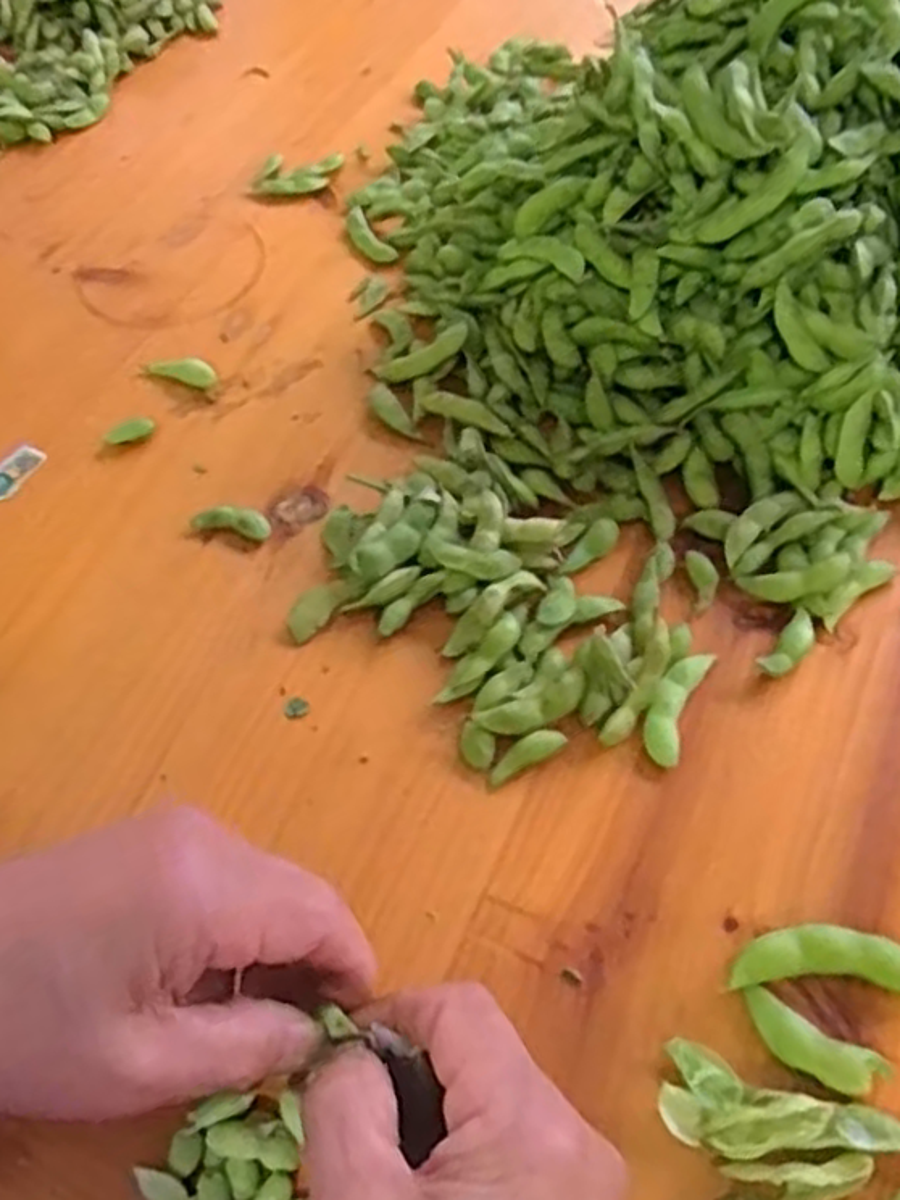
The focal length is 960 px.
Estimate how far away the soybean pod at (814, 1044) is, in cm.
29.2
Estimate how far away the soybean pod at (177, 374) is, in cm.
47.5
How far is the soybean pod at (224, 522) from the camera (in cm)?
41.9
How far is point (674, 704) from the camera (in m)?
0.356
